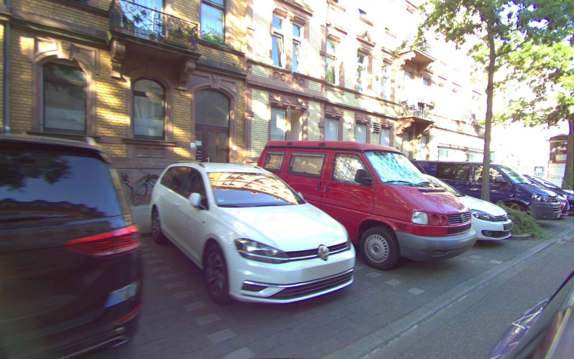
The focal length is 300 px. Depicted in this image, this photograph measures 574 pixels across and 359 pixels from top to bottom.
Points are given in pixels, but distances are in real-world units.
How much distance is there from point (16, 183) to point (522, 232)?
368 inches

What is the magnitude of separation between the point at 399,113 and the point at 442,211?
15.3m

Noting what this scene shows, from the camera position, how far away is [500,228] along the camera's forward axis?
598cm

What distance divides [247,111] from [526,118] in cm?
1894

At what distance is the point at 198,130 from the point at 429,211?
27.6 ft

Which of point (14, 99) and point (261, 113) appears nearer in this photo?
point (14, 99)

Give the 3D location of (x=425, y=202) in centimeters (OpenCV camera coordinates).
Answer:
(202, 37, 421)

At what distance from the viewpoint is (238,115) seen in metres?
11.3

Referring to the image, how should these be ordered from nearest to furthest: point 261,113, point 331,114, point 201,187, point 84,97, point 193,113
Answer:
point 201,187, point 84,97, point 193,113, point 261,113, point 331,114

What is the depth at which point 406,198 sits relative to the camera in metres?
4.30

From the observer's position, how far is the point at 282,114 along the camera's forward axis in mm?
12661

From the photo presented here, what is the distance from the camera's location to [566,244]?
6777 millimetres

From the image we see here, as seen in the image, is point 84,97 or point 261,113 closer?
point 84,97

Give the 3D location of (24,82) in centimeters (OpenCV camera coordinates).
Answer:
(-651, -226, 746)

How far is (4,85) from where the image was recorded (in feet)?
23.5

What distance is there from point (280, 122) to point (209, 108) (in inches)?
125

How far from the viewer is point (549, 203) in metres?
8.75

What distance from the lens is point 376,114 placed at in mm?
16718

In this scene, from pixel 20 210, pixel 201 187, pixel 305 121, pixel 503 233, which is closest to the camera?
pixel 20 210

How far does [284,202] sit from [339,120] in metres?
11.7

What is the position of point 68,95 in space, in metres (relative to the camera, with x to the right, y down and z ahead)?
(-9.03, -3.25, 12.48)

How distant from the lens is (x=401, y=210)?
4.33m

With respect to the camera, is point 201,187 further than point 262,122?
No
